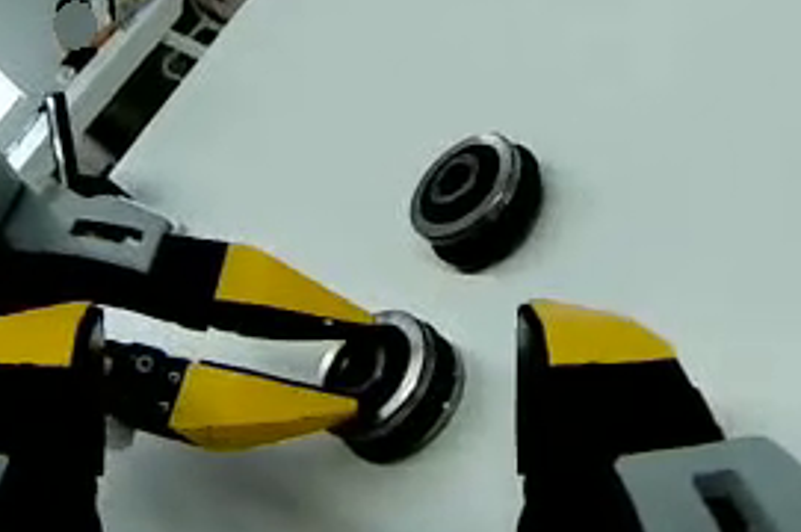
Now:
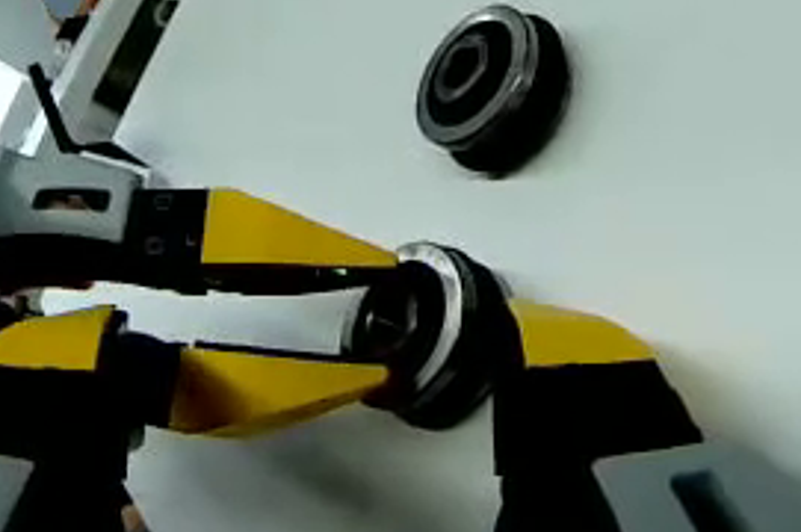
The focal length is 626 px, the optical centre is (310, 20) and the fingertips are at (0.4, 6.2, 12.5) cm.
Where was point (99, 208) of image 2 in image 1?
[130, 243]
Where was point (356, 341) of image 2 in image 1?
[329, 379]
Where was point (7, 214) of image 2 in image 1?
[45, 234]
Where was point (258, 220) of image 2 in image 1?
[266, 272]
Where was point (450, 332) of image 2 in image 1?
[409, 383]
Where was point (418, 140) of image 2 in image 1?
[407, 230]
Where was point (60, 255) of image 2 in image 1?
[86, 275]
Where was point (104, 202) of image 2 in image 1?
[136, 239]
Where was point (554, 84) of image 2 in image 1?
[528, 205]
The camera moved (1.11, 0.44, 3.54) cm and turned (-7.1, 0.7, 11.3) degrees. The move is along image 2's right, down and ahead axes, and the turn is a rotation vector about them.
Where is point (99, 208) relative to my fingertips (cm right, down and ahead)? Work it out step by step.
Match in image 1: (130, 243)
Lens distortion: too large to triangulate
Depth ≈ 16.0 cm
Right of the camera ≈ -5.8 cm
Down from the camera ≈ 5.2 cm
Offset = (right, down, depth) − fingertips = (-5.8, 5.2, 16.0) − (0.4, 6.2, 12.5) = (-6.2, -1.0, 3.5) cm
Would the fingertips close on that exact spot? no
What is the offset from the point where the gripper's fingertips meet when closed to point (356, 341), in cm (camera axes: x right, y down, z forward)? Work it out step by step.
Match in image 1: (329, 379)
Lens distortion: too large to triangulate
Depth ≈ 13.4 cm
Right of the camera ≈ 1.1 cm
Down from the camera ≈ 7.6 cm
Offset = (right, down, depth) − fingertips = (1.1, 7.6, 13.4) − (0.4, 6.2, 12.5) = (0.7, 1.4, 0.9) cm
Would the fingertips close on that exact spot? maybe
